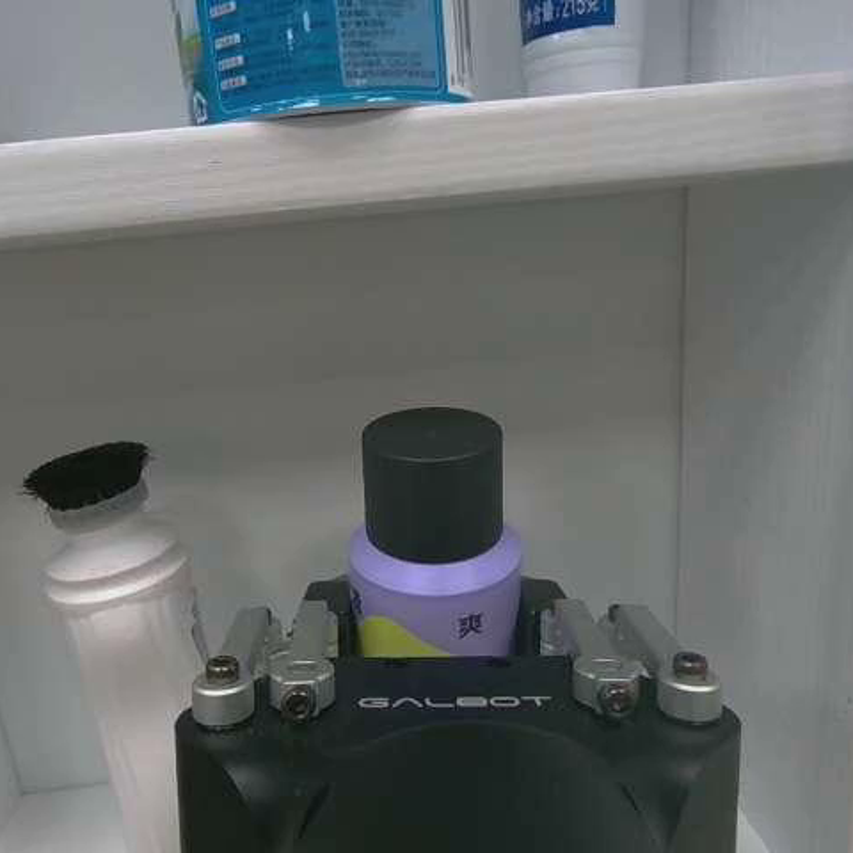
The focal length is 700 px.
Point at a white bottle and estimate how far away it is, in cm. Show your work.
Position in the image: (580, 43)
Edges: (525, 47), (640, 47)
Apparent span = 640 − 525 = 115 px
Actual span ≈ 3.1 cm
Distance from the camera = focal length × actual span / apparent span = 700 × 3.1 / 115 = 18.9 cm
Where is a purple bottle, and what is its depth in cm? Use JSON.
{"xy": [434, 555], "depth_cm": 16.0}
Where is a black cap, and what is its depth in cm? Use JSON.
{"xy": [82, 478], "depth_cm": 18.7}
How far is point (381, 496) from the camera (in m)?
0.162
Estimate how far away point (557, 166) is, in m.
0.138
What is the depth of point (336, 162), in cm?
13.4
